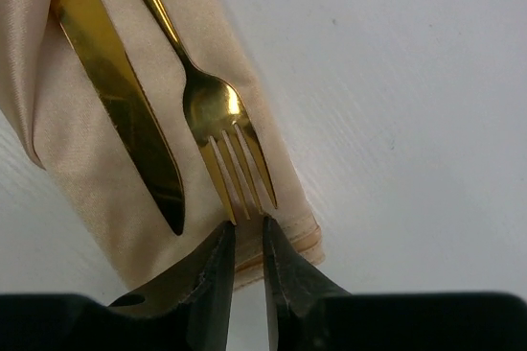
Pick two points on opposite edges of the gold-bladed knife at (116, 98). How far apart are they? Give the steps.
Actual size ≈ 1.6 cm
Edge pixels: (103, 106), (140, 86)
Size in the image = √((140 - 103)² + (106 - 86)²) = 42 px
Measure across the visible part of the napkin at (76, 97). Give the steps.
Actual size ≈ 6.4 cm
Edge pixels: (18, 135), (166, 40)
Size in the image = √((166 - 18)² + (135 - 40)²) = 176 px
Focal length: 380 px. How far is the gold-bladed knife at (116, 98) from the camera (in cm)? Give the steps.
Depth = focal length × actual size / size in the image = 380 × 1.6 / 42 = 14.5 cm
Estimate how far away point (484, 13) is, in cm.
17.8
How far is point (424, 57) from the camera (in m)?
0.17
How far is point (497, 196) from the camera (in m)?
0.20
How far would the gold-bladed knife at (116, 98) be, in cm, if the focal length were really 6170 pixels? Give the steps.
Depth = focal length × actual size / size in the image = 6170 × 1.6 / 42 = 235.0 cm
